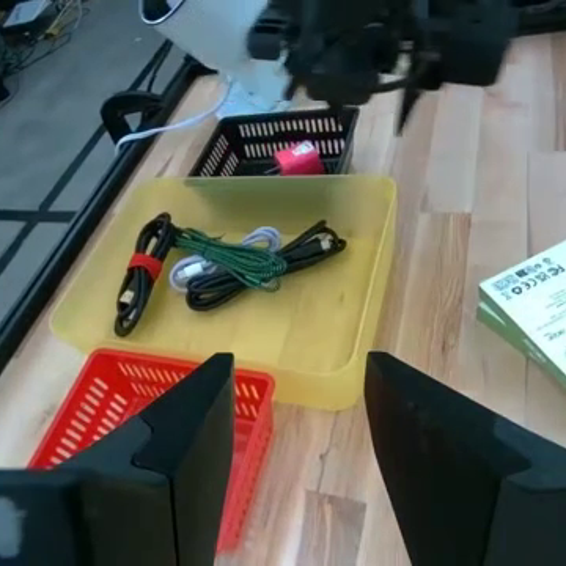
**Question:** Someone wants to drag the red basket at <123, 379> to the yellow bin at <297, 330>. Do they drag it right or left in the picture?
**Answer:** right

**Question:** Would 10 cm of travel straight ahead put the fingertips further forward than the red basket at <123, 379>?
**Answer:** no

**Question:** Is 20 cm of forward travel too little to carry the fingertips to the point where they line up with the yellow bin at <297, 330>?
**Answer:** yes

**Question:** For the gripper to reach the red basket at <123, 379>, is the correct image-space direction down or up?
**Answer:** down

